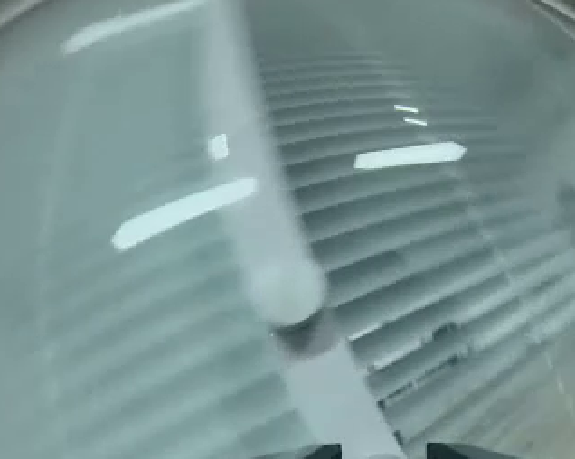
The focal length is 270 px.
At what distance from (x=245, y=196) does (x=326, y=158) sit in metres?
0.088

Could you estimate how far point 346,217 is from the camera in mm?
191

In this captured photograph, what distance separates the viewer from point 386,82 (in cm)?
28.6

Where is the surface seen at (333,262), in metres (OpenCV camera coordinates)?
(0.028, 0.021, 0.172)

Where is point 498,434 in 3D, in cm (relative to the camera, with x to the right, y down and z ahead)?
(12.0, 12.1, 9.8)

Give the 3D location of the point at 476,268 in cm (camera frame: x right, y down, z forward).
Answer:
(13.2, 2.2, 16.2)

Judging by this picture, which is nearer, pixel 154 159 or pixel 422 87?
pixel 154 159

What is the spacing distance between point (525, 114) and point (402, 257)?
0.981 ft

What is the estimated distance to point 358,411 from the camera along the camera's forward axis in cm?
9.9

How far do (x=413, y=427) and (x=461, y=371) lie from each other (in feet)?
0.157

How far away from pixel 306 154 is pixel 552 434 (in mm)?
282

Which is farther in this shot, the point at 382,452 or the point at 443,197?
the point at 443,197

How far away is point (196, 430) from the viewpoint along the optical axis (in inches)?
5.05

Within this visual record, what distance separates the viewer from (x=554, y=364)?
0.114 meters

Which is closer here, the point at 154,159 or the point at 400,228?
the point at 400,228

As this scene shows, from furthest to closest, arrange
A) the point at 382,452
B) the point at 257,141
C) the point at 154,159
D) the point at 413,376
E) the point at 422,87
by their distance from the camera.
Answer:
the point at 422,87, the point at 154,159, the point at 257,141, the point at 413,376, the point at 382,452

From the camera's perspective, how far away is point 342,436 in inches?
3.68

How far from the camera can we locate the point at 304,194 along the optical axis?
0.203m

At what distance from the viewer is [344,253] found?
0.575 ft

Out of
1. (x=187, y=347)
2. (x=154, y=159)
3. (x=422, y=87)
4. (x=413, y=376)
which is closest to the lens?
(x=413, y=376)

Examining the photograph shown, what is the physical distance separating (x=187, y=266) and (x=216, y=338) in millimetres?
52

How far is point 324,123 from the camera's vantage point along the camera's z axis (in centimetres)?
24.7

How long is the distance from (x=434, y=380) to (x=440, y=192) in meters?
0.148
